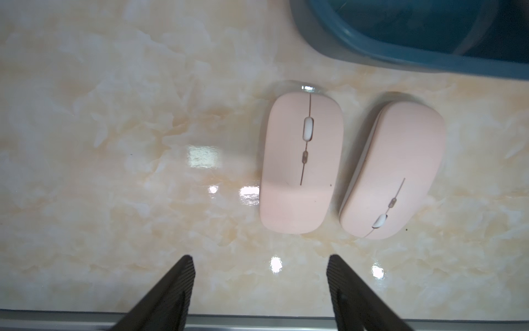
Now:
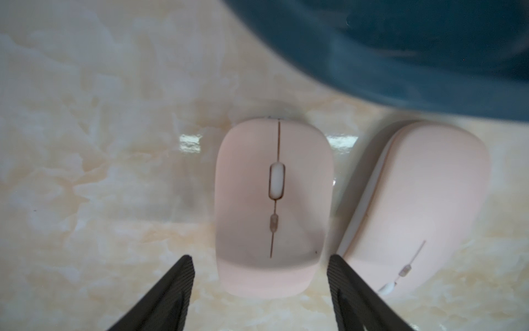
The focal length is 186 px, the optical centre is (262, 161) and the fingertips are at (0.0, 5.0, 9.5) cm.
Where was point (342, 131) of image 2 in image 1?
[349, 107]
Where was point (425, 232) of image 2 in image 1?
[405, 172]
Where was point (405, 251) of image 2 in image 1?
[391, 186]
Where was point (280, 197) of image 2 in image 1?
[309, 140]
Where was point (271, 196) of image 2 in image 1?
[304, 139]
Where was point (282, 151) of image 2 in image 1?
[312, 110]
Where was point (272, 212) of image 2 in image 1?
[304, 149]
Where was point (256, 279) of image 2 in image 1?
[289, 203]
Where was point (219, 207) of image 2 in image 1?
[269, 146]
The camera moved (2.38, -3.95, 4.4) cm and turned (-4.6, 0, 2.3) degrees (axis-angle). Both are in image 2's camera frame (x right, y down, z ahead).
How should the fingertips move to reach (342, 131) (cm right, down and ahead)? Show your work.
Same point in image 1: (349, 107)
Lens distortion: small
With the camera's turn undone = (349, 107) rotated by (4.6, 0, -2.3) degrees = (349, 87)
Parallax in y = 87 − 131 = -44 px
Pixels from centre = 87 − 161 = -74 px
Depth = (focal length × move down − pixels from centre × move ahead) / parallax = (186 × (-3.95) − (-74) × 4.4) / (-44) = (-734.7 − (-325.6)) / (-44) = -409.1 / (-44) = 9.3 cm
Right of the camera = (x − centre x) × depth / focal length = (342 − 262) × 9.3 / 186 = 4.0 cm
Down from the camera = (y − centre y) × depth / focal length = (131 − 161) × 9.3 / 186 = -1.5 cm
Offset = (right, down, depth) − fingertips = (4.0, -1.5, 9.3) − (0.0, 5.0, 9.5) = (4.0, -6.5, -0.2) cm
Between the fingers? no
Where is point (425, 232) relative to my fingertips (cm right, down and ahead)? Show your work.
Same point in image 1: (405, 172)
Lens distortion: small
With the camera's turn undone = (405, 172) rotated by (4.6, 0, -2.3) degrees = (405, 151)
Parallax in y = 151 − 232 = -81 px
Pixels from centre = 151 − 161 = -10 px
Depth = (focal length × move down − pixels from centre × move ahead) / parallax = (186 × (-3.95) − (-10) × 4.4) / (-81) = (-734.7 − (-44)) / (-81) = -690.7 / (-81) = 8.5 cm
Right of the camera ≈ 7.5 cm
Down from the camera ≈ 3.1 cm
Offset = (right, down, depth) − fingertips = (7.5, 3.1, 8.5) − (0.0, 5.0, 9.5) = (7.5, -1.9, -1.0) cm
Between the fingers? no
